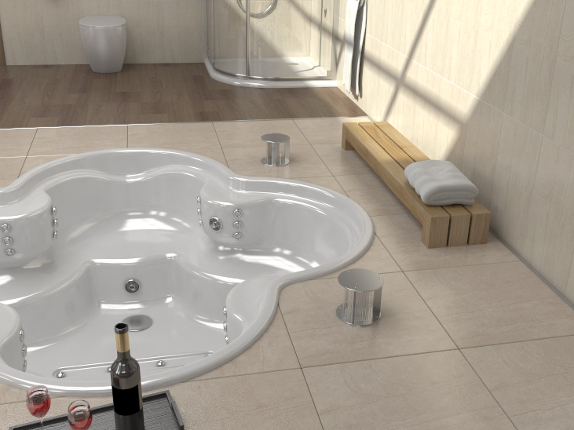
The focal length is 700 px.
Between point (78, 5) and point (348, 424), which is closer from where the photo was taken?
point (348, 424)

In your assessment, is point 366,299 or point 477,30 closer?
point 366,299

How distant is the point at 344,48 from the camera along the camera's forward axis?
16.1ft

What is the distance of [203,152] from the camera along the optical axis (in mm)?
3756

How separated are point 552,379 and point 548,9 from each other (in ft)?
4.20

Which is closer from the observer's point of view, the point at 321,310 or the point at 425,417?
the point at 425,417

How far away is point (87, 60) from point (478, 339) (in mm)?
4391

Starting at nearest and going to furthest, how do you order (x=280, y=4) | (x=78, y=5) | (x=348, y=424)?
(x=348, y=424) < (x=280, y=4) < (x=78, y=5)

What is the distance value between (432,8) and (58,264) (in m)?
2.20

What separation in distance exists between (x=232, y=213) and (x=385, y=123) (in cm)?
111

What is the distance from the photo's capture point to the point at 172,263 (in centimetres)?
354

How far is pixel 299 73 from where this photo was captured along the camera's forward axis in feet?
16.8

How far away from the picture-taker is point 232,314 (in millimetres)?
2416

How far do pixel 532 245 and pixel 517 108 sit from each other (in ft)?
1.75

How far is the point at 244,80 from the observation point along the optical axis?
512 centimetres

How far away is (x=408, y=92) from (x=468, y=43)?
2.48 feet

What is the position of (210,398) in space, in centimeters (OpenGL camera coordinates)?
(-21, -50, -192)

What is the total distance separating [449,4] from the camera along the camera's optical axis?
319 cm

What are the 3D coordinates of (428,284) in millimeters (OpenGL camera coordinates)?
(511, -251, -2500)

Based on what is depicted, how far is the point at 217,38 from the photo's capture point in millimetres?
5206

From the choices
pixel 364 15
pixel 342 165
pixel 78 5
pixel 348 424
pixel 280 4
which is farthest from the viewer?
pixel 78 5

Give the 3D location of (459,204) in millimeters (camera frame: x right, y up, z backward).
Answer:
(708, 43, -2824)

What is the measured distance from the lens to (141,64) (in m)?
5.68
